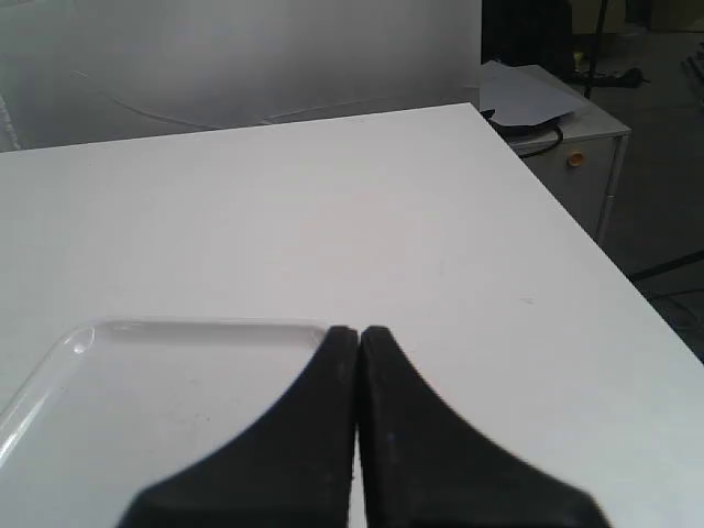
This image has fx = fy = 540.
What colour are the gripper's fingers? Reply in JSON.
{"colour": "black"}
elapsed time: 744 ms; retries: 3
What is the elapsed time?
744 ms
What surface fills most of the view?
It is a plain white tabletop.
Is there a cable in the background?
Yes, there are dark cables in the background.
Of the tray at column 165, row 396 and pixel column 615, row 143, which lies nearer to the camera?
tray at column 165, row 396
